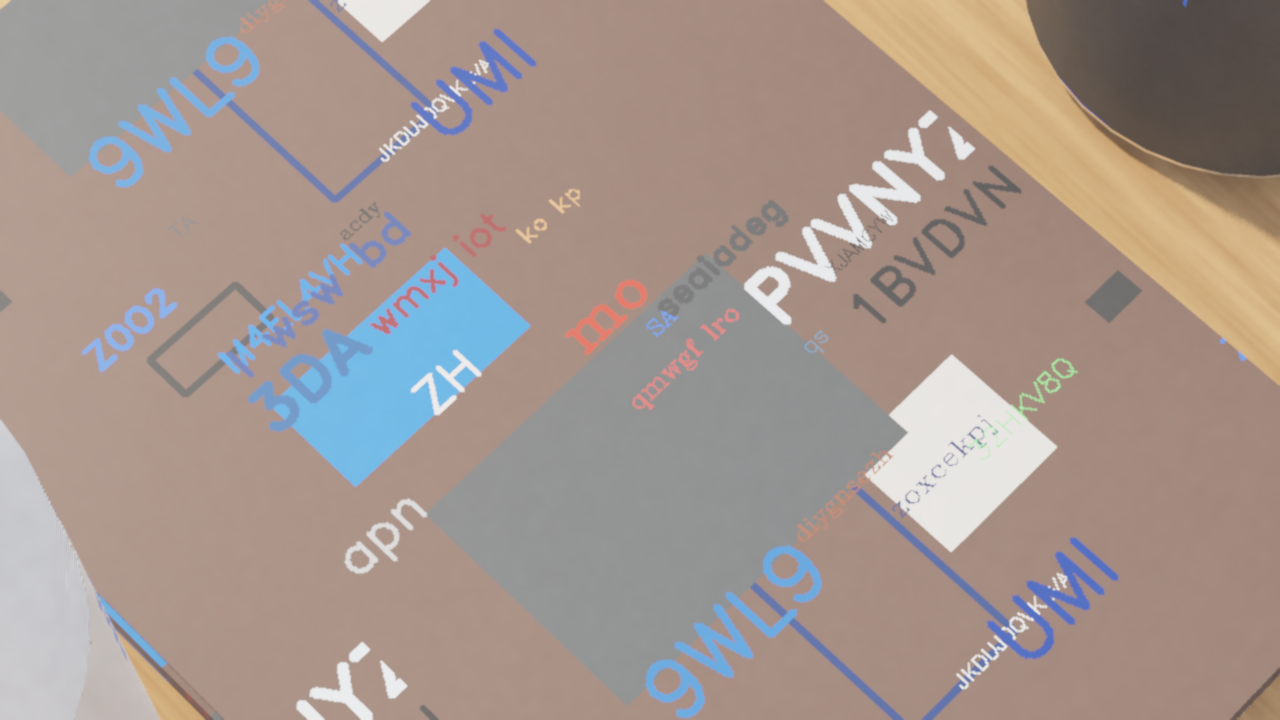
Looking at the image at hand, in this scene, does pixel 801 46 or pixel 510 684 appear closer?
pixel 510 684

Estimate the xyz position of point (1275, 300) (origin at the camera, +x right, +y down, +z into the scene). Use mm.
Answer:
(102, -10, 536)

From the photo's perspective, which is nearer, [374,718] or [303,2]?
[374,718]

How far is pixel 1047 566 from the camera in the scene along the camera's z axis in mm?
509

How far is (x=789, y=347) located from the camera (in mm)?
524

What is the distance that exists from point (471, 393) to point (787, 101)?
72mm

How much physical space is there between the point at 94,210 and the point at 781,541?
0.405 feet

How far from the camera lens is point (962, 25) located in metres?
0.557

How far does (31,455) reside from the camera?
519 mm

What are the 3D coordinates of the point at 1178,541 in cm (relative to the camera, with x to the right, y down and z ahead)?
(8.3, 2.8, 51.1)

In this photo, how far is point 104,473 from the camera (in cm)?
51.8

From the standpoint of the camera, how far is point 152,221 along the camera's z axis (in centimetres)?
53.4

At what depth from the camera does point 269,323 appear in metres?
0.527

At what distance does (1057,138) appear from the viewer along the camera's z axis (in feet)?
1.799

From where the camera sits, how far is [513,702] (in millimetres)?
502

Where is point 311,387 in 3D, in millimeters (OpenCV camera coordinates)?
(-52, 4, 523)

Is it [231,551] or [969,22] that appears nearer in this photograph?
[231,551]

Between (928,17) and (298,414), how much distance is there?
0.127m

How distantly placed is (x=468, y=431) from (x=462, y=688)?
42 mm

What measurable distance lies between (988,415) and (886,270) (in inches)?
1.15

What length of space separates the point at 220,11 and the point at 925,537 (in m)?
0.146
